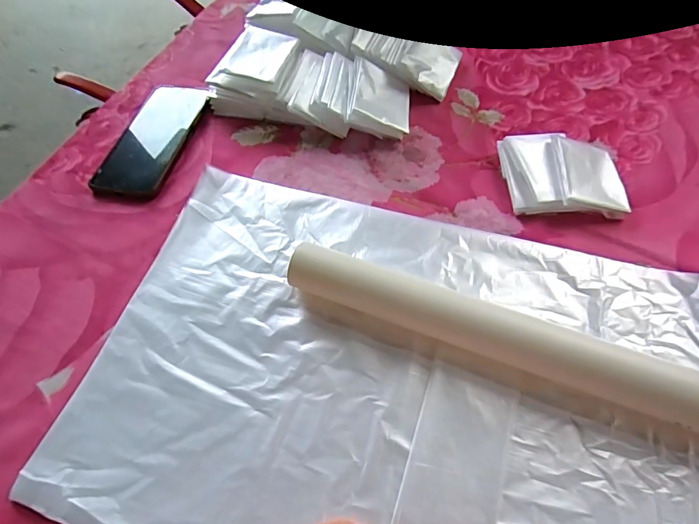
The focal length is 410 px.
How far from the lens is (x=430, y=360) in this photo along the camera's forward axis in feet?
1.03

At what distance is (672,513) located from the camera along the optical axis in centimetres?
25.5

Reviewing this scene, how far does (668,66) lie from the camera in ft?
1.53

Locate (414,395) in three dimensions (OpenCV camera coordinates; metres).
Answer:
(0.048, 0.098, 0.303)

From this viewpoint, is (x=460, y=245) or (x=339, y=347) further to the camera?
(x=460, y=245)

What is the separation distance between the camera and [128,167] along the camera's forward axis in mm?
431

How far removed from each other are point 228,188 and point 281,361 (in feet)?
0.61

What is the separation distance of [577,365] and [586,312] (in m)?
0.06

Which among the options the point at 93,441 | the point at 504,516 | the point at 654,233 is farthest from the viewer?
the point at 654,233

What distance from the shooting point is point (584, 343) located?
0.29 metres

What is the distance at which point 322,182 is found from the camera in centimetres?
41.4

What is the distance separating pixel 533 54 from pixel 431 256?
0.32m

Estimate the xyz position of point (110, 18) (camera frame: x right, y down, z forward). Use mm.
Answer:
(-915, -934, 1625)

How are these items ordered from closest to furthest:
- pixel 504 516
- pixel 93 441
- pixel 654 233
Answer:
1. pixel 504 516
2. pixel 93 441
3. pixel 654 233

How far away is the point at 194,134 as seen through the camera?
46.0 centimetres

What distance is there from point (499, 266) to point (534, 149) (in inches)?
5.14

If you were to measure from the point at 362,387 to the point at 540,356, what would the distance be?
0.13 meters

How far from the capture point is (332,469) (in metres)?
0.28

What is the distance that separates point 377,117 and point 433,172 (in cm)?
7.8

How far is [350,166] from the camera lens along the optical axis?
1.392 feet

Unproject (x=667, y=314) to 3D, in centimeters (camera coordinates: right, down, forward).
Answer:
(25.0, 4.1, 31.8)

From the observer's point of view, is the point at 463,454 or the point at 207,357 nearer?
the point at 463,454
